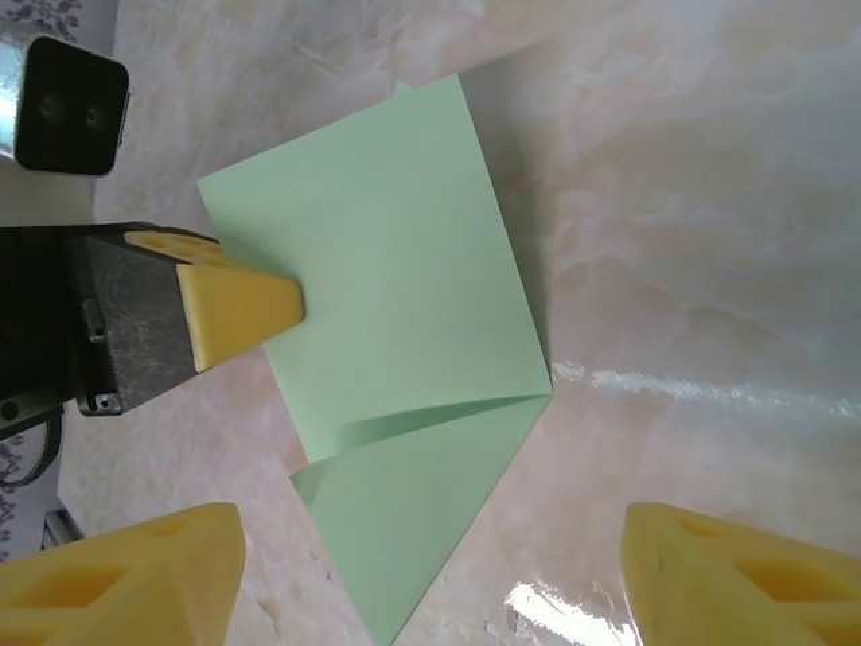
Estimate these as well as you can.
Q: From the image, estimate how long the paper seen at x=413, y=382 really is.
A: I'd say 0.142 meters.
